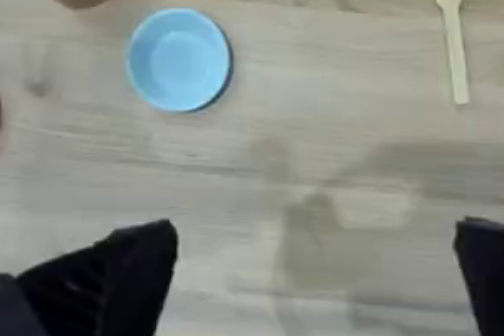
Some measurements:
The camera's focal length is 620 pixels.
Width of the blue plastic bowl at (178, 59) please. 8.1 cm
